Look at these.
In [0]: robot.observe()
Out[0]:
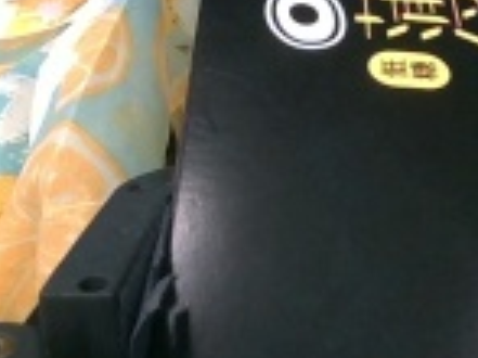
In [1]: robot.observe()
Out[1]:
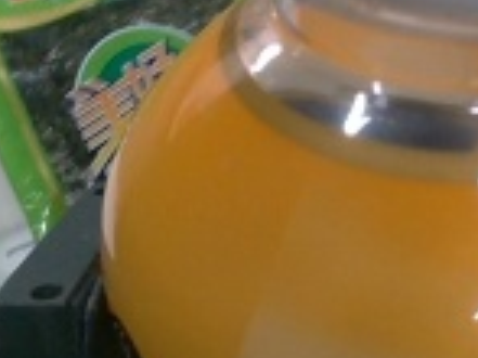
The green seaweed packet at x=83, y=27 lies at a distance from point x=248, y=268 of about 18.6 centimetres.
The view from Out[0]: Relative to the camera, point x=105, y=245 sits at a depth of 8.0 centimetres.
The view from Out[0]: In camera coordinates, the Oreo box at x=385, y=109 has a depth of 9.8 centimetres.
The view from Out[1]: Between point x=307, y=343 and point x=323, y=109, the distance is 2.0 centimetres.
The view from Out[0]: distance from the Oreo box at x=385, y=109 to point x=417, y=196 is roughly 1.6 centimetres
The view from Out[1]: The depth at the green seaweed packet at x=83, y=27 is 23.2 centimetres.
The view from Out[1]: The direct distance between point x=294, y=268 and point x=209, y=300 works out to 0.9 centimetres.
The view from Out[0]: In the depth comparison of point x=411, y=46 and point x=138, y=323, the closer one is point x=138, y=323.
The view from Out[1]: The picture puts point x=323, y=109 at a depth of 6.0 centimetres.
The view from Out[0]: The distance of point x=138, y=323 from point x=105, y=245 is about 1.0 centimetres.
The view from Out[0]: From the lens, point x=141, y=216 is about 8.7 centimetres away.
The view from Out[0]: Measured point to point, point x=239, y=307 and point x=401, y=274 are 1.9 centimetres apart.
